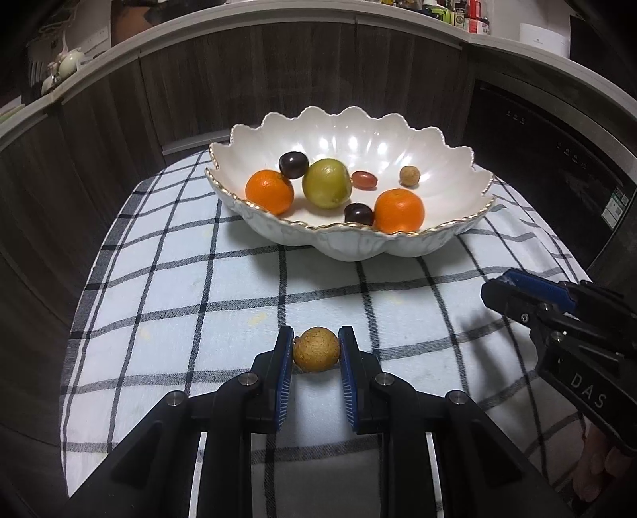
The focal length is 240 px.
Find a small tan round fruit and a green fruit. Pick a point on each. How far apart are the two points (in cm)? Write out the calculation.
Small tan round fruit: at (316, 354), depth ≈ 10.5 cm
Green fruit: at (327, 189), depth ≈ 20.5 cm
Offset in the image plane ≈ 10.9 cm
Depth offset = 20.5 − 10.5 = 10.0 cm
Straight-line distance = √(offset in the image plane² + depth offset²) = √(10.9² + 10.0²) = 14.8 cm
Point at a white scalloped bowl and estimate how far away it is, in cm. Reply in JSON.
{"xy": [445, 238], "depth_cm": 14.5}
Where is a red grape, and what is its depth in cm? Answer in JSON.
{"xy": [364, 180], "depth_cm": 25.1}
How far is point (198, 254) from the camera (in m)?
0.20
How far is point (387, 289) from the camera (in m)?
0.18
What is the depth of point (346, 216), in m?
0.20
